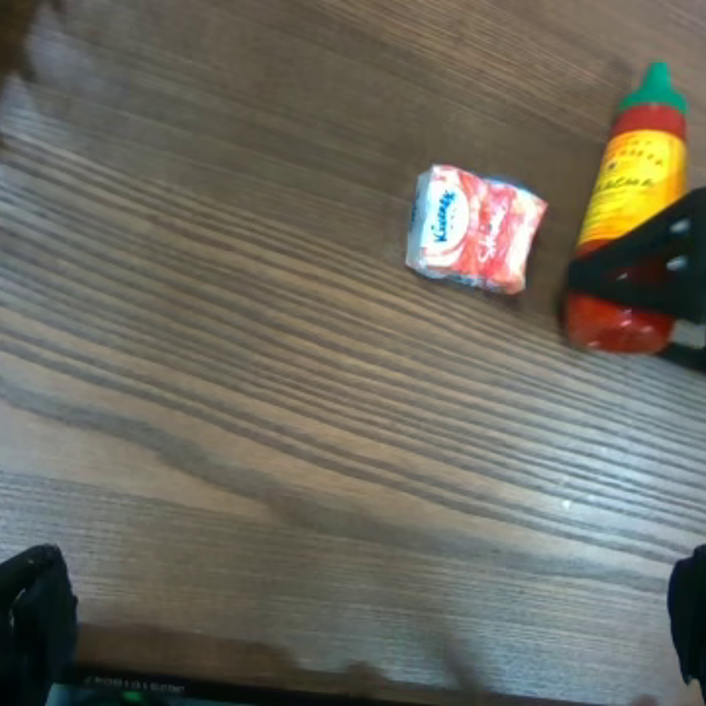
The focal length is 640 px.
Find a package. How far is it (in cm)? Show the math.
Location: (479, 214)
Endpoints: (414, 214), (529, 246)
Apparent span = sqrt((529 - 414)^2 + (246 - 214)^2) = 119 px
Actual span ≈ 6.6 cm
Depth = focal length * actual span / apparent span = 640 * 6.6 / 119 = 35.5 cm
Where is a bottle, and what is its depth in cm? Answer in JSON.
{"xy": [640, 187], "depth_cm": 34.5}
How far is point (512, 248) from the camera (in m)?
0.34
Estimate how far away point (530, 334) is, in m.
0.38
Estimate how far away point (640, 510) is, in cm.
40.4
